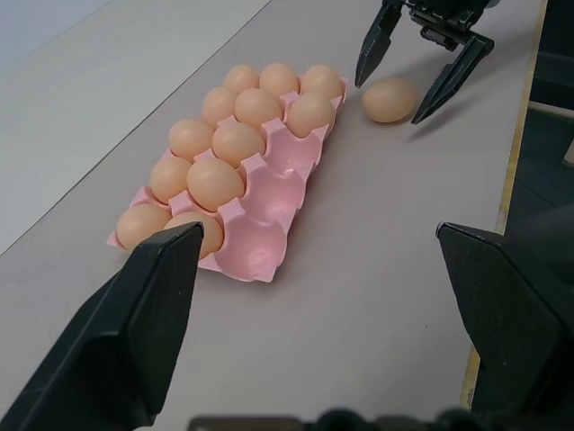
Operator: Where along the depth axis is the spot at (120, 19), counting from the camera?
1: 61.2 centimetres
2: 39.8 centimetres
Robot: 1: 61.2 centimetres
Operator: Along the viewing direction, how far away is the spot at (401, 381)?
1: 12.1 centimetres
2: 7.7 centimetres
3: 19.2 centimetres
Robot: 3: 19.2 centimetres
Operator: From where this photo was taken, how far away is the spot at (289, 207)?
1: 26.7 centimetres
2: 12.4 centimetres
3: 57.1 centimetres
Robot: 1: 26.7 centimetres
